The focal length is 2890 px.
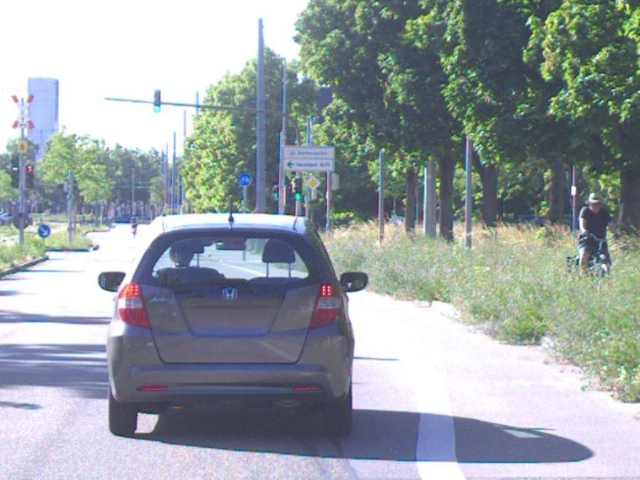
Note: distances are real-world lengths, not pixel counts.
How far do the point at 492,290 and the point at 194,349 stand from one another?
22209mm

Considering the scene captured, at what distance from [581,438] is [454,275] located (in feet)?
89.1

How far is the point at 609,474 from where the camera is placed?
1665cm

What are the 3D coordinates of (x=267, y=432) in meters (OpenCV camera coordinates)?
(-0.36, 1.30, 19.73)

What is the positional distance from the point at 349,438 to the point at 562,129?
4326 centimetres

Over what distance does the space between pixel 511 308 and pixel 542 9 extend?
23484mm

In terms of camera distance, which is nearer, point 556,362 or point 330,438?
point 330,438

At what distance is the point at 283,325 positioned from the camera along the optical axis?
1859 centimetres

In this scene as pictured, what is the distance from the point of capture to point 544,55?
198 ft

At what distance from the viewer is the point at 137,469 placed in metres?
16.8

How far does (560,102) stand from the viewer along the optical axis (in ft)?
196

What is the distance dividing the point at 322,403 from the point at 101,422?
247cm

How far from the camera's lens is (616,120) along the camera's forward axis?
58.3 metres

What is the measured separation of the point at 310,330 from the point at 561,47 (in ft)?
134

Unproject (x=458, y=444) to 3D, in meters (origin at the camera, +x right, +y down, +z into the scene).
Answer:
(0.91, 1.33, 18.90)

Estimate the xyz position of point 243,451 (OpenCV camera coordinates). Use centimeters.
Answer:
(-48, 133, 1823)

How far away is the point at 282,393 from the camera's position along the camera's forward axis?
1856cm

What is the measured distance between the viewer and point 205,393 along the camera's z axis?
1854 cm

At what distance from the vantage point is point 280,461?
57.6 feet
